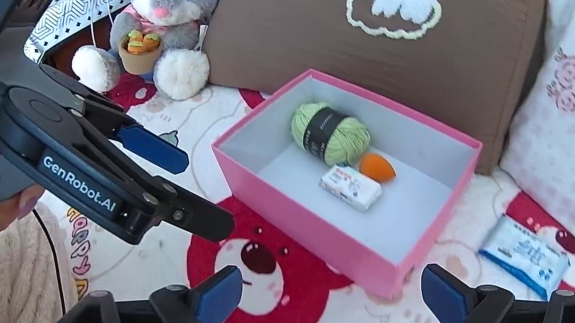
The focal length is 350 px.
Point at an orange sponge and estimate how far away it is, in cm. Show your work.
Location: (377, 165)
Endpoints: (361, 158), (394, 177)
Apparent size = √((394 − 361)² + (177 − 158)²) = 38 px
Actual size ≈ 5.5 cm
Depth = focal length × actual size ÷ apparent size = 350 × 5.5 ÷ 38 = 50.7 cm
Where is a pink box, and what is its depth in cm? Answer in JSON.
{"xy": [316, 238], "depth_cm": 40.4}
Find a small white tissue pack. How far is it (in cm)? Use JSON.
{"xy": [351, 187], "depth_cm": 48.5}
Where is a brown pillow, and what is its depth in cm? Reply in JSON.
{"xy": [381, 4], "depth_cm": 44.2}
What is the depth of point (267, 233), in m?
0.47
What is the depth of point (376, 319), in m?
0.39
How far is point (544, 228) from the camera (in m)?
0.44
